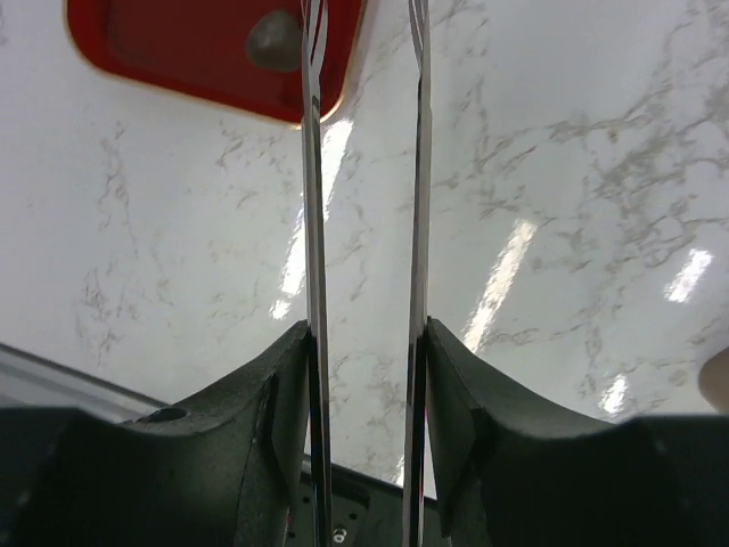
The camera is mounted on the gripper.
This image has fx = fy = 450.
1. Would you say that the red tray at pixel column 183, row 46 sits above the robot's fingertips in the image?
Yes.
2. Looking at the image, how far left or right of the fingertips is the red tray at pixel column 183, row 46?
112 millimeters left.
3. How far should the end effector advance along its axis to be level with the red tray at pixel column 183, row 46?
Roughly 198 millimeters.
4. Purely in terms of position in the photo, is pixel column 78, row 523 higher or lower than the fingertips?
Lower.
